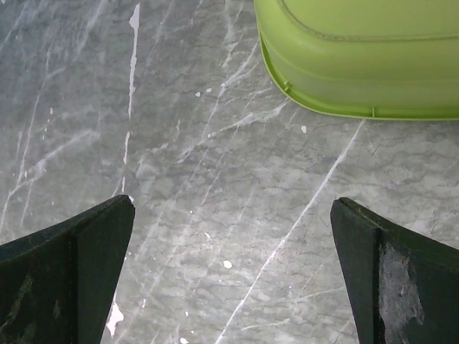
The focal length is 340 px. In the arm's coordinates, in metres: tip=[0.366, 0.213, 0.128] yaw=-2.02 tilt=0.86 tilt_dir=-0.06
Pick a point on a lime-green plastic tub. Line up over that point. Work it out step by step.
Lime-green plastic tub: pixel (383, 37)
Where the gripper would land: (303, 169)
Gap right in the image ≈ 0.056 m
Gap up in the image ≈ 0.073 m
Image right, in the arm's axes = (cos(yaw), sin(yaw)) = (cos(-2.02), sin(-2.02)) = (-0.434, -0.901)
Image up, in the arm's axes = (-sin(yaw), cos(yaw)) = (0.901, -0.434)
Move = gap right × image right + gap up × image up = 0.056 × (-0.434, -0.901) + 0.073 × (0.901, -0.434) = (0.041, -0.082) m
New position = tip + move = (0.366, 0.213) + (0.041, -0.082) = (0.407, 0.131) m
Distance to move = √(0.041² + (-0.082)²) = 0.092 m
Lined up before moving (within 0.02 m)? 0.092 ≥ 0.02, so no
